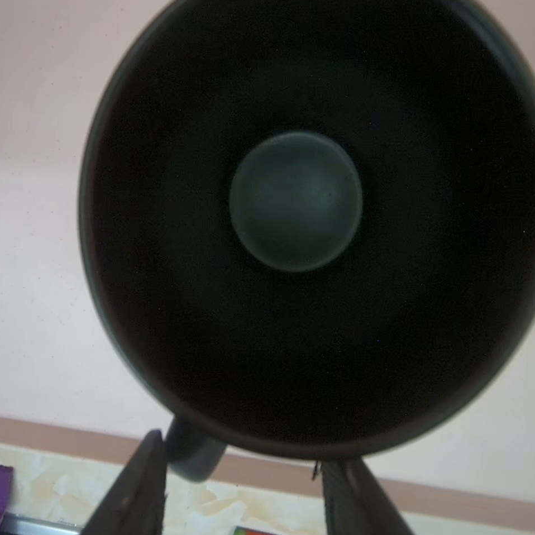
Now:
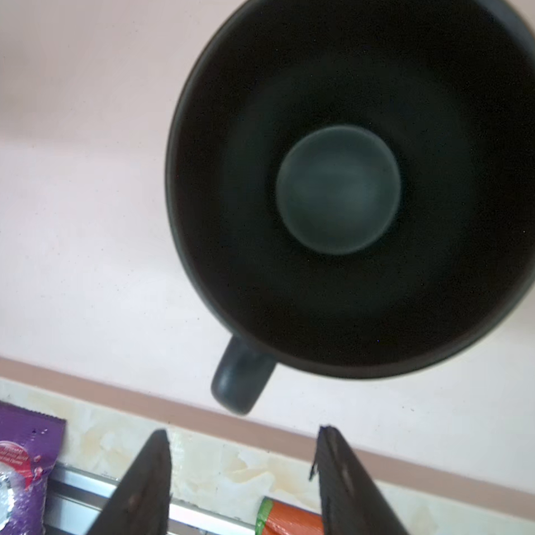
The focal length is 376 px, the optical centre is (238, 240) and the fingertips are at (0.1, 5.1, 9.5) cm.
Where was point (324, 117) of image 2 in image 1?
[277, 123]
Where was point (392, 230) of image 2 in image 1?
[356, 242]
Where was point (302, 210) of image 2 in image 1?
[260, 225]
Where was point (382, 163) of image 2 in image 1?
[343, 171]
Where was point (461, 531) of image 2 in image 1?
out of view
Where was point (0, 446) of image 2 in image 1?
out of view
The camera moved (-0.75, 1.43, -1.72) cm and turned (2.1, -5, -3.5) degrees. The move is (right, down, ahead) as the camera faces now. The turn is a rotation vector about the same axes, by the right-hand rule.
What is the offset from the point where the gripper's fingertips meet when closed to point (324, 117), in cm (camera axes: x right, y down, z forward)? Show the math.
Same point in image 1: (277, 123)
Lens distortion: small
Corrected for the turn = (277, 123) rotated by (-2.1, 5, 3.5) degrees = (317, 140)
Shift in y = 140 − 117 = 23 px
Pixels from centre = 140 − 240 = -100 px
Depth = (focal length × move down − pixels from centre × move ahead) ÷ shift = (376 × 1.43 − (-100) × (-1.72)) ÷ 23 = (537.68 − 172) ÷ 23 = 365.68 ÷ 23 = 15.9 cm
Right of the camera ≈ 3.6 cm
Down from the camera ≈ -4.8 cm
Offset = (right, down, depth) − fingertips = (3.6, -4.8, 15.9) − (0.1, 5.1, 9.5) = (3.5, -9.9, 6.4) cm
Between the fingers? no
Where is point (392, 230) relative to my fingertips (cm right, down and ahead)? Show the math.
Same point in image 1: (356, 242)
Lens distortion: small
Corrected for the turn = (356, 242) rotated by (-2.1, 5, 3.5) degrees = (393, 265)
Shift in y = 265 − 230 = 35 px
Pixels from centre = 265 − 240 = 25 px
Depth = (focal length × move down − pixels from centre × move ahead) ÷ shift = (376 × 1.43 − 25 × (-1.72)) ÷ 35 = (537.68 − (-43)) ÷ 35 = 580.68 ÷ 35 = 16.6 cm
Right of the camera = (x − centre x) × depth ÷ focal length = (392 − 238) × 16.6 ÷ 376 = 6.8 cm
Down from the camera = (y − centre y) × depth ÷ focal length = (230 − 240) × 16.6 ÷ 376 = -0.4 cm
Offset = (right, down, depth) − fingertips = (6.8, -0.4, 16.6) − (0.1, 5.1, 9.5) = (6.7, -5.5, 7.1) cm
Between the fingers? no
